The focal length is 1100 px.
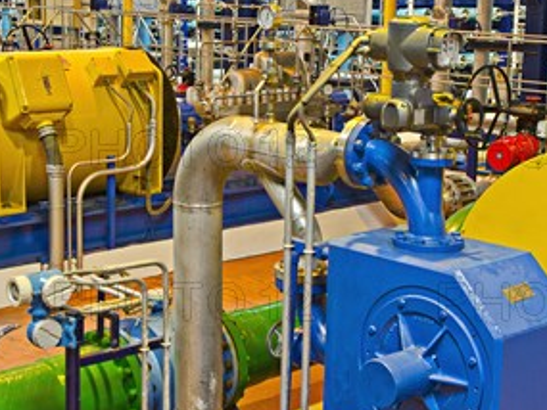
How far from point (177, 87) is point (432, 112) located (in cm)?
726

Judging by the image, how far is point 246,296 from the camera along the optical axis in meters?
7.49

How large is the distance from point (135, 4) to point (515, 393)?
11.3m

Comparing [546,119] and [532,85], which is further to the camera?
[532,85]

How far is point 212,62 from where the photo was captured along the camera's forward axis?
10.1 meters

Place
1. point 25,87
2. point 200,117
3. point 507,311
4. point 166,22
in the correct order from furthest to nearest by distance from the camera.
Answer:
1. point 166,22
2. point 200,117
3. point 25,87
4. point 507,311

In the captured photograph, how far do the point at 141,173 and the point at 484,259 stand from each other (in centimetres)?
524

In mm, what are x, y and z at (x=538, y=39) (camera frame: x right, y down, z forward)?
(1900, -1192, 7946)

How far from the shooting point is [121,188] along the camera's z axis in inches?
319

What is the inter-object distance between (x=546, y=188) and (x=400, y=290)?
0.83 m

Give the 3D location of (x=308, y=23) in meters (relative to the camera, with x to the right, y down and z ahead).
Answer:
(0.29, -1.51, 9.15)

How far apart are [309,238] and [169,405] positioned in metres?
1.64

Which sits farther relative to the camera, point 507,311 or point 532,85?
point 532,85

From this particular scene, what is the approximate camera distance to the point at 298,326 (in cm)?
456

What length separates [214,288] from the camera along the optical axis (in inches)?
169

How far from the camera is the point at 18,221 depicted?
7.29 m

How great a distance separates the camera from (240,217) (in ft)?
28.4

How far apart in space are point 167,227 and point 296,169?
460 cm

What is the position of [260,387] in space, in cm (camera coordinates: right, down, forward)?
(-7, 97, 585)

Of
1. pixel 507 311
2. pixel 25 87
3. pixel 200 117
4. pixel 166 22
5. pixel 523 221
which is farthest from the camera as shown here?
pixel 166 22

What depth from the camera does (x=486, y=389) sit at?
2.80 m

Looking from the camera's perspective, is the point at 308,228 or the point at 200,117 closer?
the point at 308,228

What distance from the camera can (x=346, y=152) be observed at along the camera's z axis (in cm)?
338
